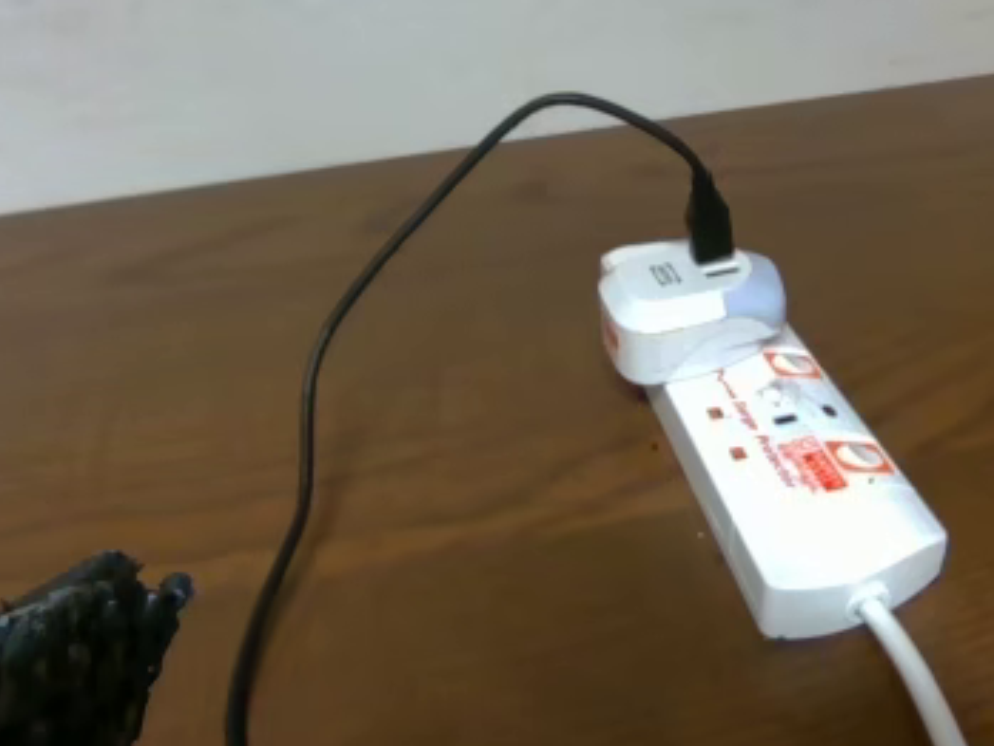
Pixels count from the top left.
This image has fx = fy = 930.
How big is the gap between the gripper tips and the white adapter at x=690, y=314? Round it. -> 25 centimeters
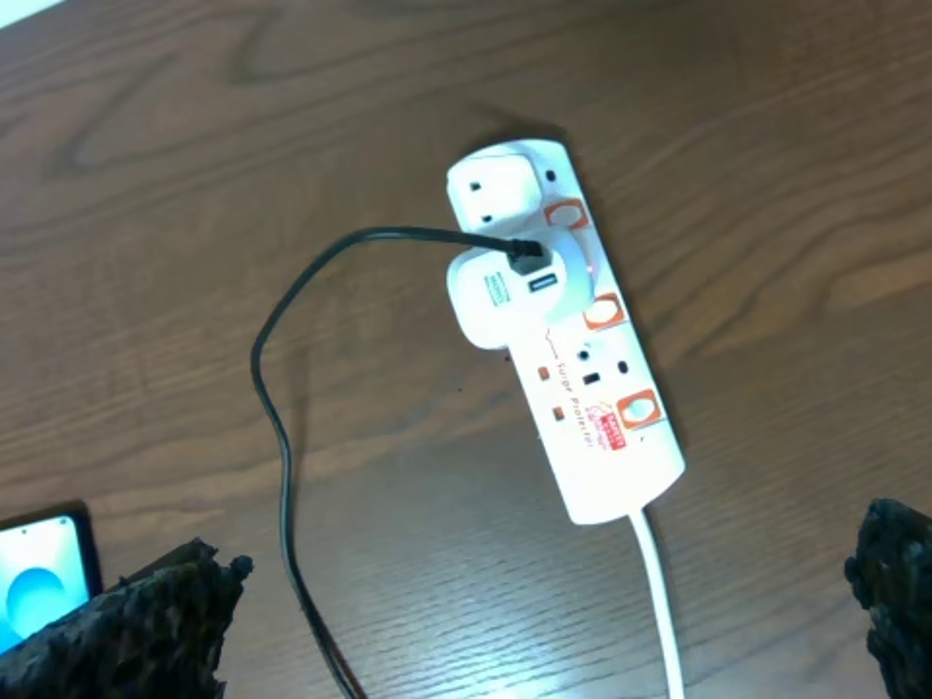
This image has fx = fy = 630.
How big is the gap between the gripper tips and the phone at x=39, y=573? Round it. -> 42 centimeters
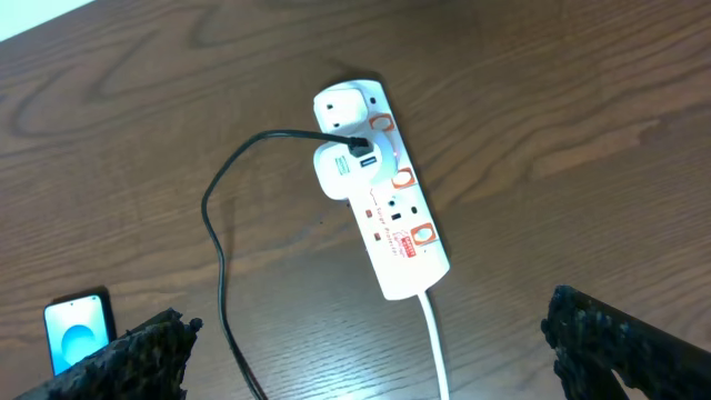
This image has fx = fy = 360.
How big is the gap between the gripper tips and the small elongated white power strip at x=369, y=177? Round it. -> 21 centimeters
